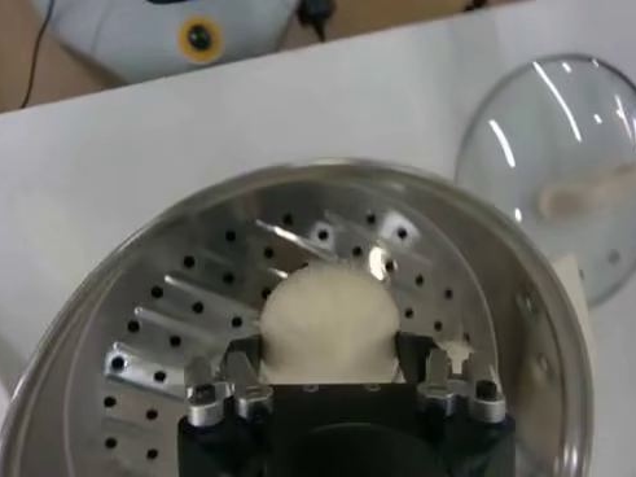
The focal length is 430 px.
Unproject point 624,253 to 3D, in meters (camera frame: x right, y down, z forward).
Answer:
(0.369, 0.018, 0.513)

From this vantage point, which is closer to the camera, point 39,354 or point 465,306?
point 39,354

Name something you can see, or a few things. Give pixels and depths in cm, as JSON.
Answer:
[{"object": "tray", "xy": [192, 298], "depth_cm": 24.1}]

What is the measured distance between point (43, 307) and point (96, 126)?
16.1 centimetres

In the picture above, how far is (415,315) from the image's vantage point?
0.282 m

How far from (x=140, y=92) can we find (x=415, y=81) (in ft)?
0.851

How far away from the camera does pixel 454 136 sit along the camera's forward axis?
1.459ft

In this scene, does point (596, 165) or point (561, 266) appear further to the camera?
point (596, 165)

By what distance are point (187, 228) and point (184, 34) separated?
2.409 ft

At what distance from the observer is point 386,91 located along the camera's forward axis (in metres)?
0.422

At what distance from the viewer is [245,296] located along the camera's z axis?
24.9 cm

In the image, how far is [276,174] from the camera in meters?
0.183

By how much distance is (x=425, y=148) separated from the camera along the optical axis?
43.7 cm

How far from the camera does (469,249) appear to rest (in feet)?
0.879

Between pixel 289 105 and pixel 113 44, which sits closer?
pixel 289 105

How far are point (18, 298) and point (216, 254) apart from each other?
22.8cm

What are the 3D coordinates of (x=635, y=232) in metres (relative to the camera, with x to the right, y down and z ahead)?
(0.383, -0.007, 0.516)

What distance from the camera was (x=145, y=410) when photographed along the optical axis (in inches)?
9.45
